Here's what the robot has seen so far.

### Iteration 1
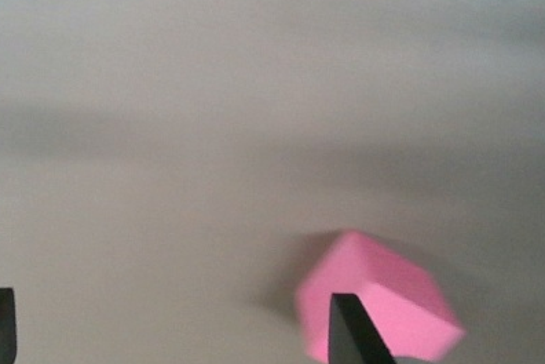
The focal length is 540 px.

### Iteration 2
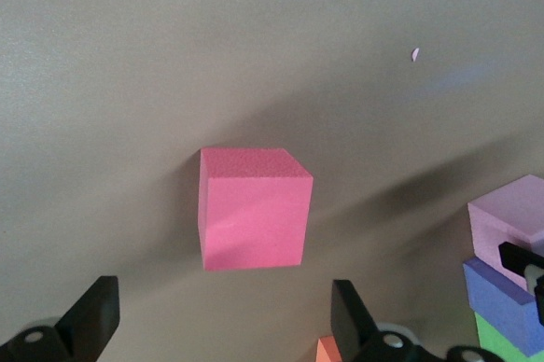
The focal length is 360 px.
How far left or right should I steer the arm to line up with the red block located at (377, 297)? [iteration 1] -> To be in line with the red block located at (377, 297), the fingertips should slide 10 centimetres to the right.
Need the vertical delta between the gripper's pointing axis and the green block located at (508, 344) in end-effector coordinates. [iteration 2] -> For the arm to point straight at the green block located at (508, 344), its up/down shift in the gripper's own frame is 12 centimetres down.
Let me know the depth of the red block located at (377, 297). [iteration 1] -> Looking through the camera, the red block located at (377, 297) is about 29 centimetres away.
